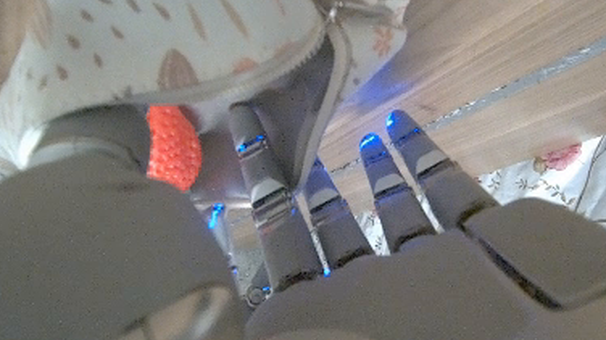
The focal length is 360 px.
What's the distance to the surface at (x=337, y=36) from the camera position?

93 millimeters

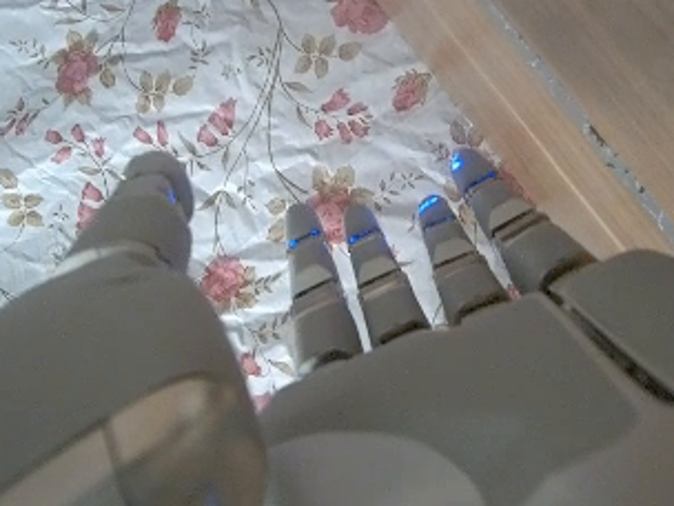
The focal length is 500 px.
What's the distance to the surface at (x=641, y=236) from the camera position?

268 millimeters

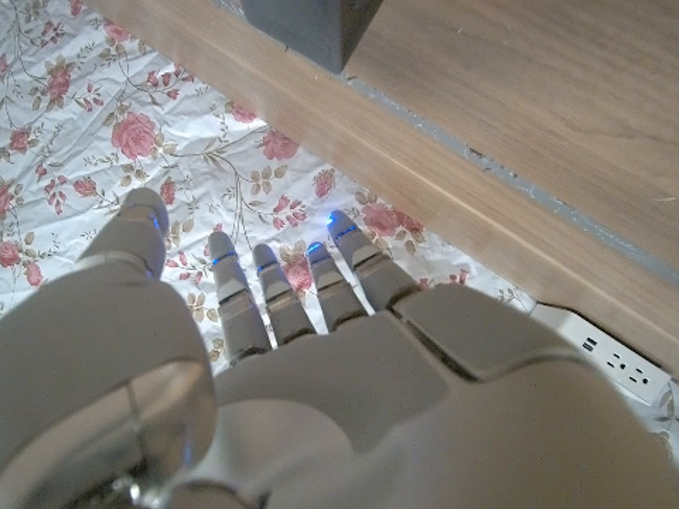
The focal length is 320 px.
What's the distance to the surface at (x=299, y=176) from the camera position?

521 millimeters

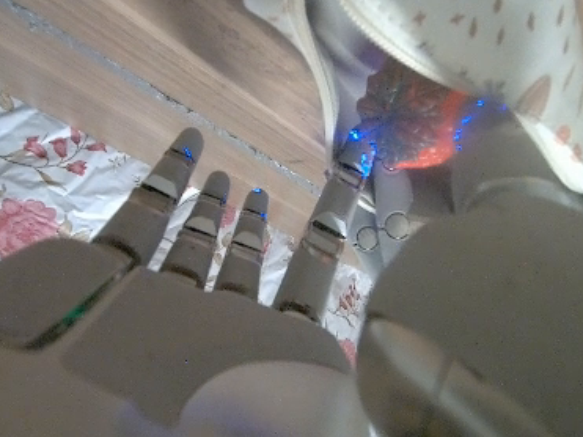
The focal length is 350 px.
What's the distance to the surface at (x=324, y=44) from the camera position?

122 millimeters

